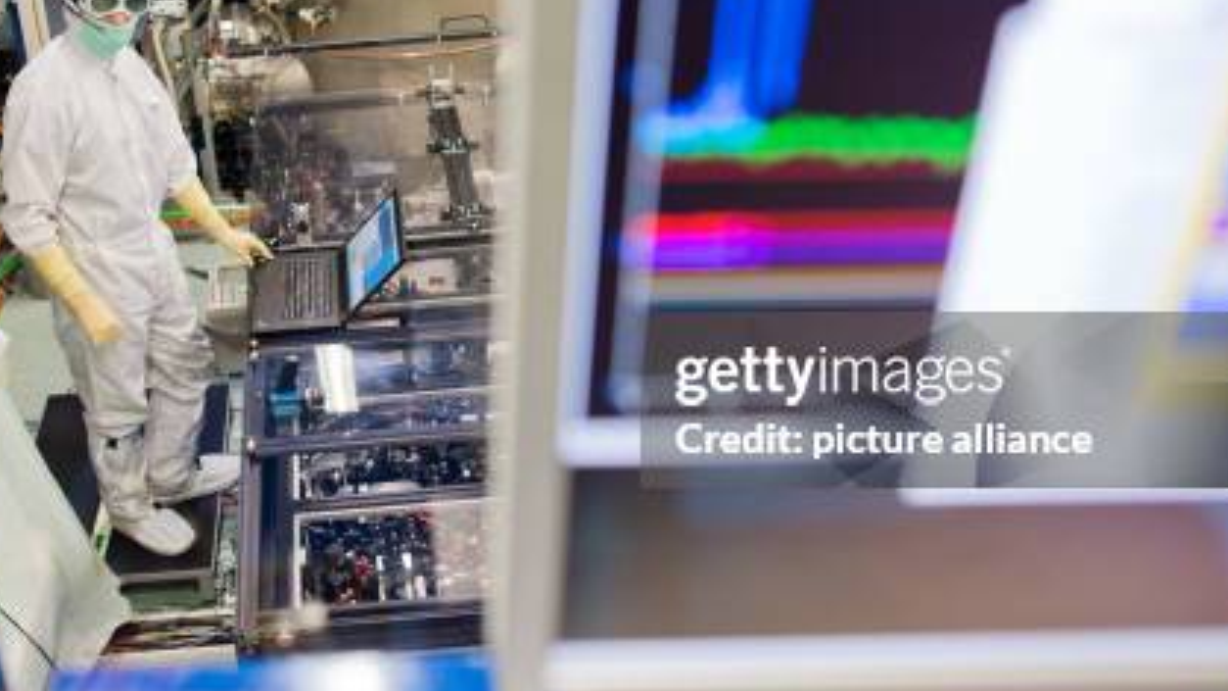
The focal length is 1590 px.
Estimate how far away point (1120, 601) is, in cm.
162.9
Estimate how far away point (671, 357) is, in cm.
154.0
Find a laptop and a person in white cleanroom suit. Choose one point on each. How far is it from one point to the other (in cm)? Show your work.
Laptop: pixel (327, 274), depth ≈ 385.0 cm
Person in white cleanroom suit: pixel (118, 245), depth ≈ 421.9 cm
Offset in the image plane ≈ 59.1 cm
Depth offset = 421.9 - 385.0 = 36.9 cm
Total distance = √(offset in the image plane² + depth offset²) = √(59.1² + 36.9²) = 69.7 cm
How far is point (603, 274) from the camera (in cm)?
150.0
